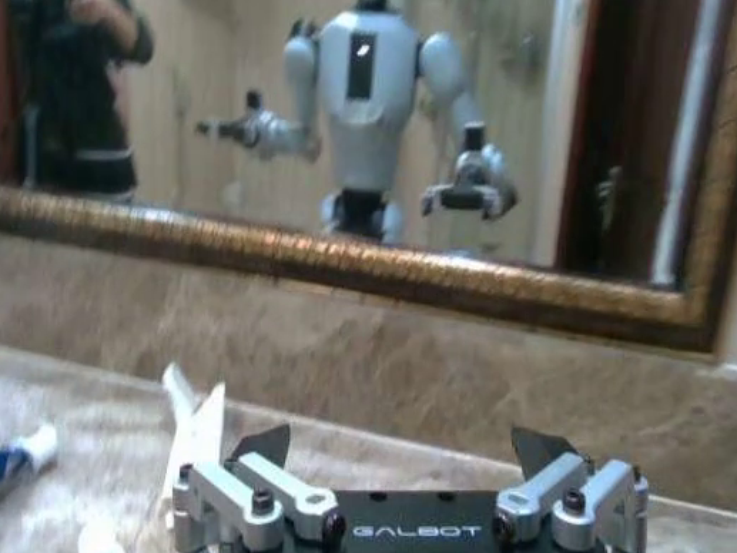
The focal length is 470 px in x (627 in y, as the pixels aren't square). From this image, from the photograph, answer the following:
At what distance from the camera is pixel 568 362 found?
502mm

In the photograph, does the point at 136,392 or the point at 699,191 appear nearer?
the point at 699,191

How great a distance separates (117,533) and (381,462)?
10.35 inches

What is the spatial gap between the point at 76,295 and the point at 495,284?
1.782 feet

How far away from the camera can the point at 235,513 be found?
12.7cm

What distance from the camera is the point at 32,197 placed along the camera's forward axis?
601 millimetres

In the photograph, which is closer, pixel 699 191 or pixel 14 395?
pixel 699 191

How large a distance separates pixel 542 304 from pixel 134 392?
20.08 inches

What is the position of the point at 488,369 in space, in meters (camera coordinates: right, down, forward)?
(0.136, 0.080, 0.522)

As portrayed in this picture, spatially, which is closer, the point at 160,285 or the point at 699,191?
the point at 699,191

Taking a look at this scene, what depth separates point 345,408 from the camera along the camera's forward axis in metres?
0.566

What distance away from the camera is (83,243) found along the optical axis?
60.9 cm

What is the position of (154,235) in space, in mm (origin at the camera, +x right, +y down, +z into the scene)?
(-263, -37, 574)

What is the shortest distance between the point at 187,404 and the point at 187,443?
0.053 meters

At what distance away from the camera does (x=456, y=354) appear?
0.527 meters

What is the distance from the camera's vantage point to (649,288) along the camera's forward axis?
465mm

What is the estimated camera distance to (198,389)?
23.81 inches

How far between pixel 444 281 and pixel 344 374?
0.150 m

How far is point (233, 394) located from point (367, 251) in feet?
0.766

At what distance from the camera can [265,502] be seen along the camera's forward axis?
125mm

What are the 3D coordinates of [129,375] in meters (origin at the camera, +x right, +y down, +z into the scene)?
(-0.322, 0.100, 0.625)
